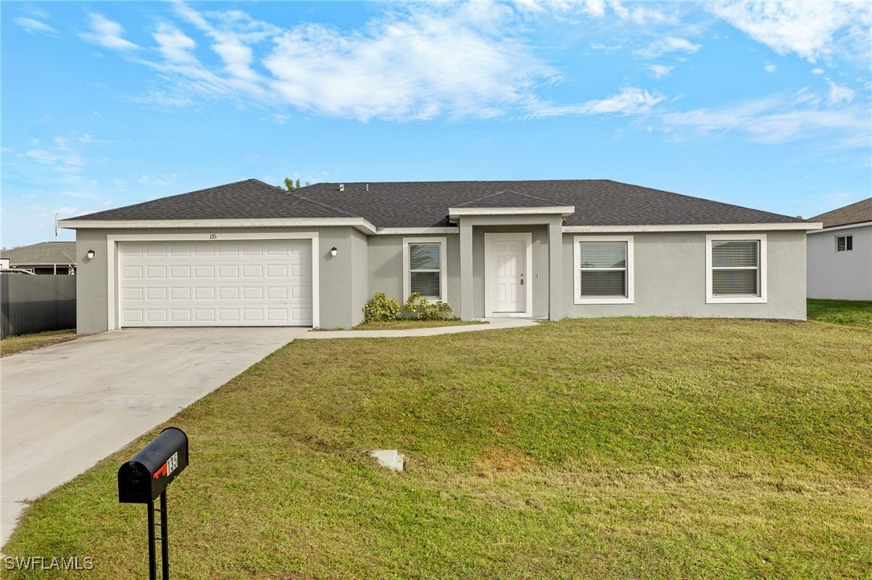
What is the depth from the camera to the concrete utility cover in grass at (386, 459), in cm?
476.2
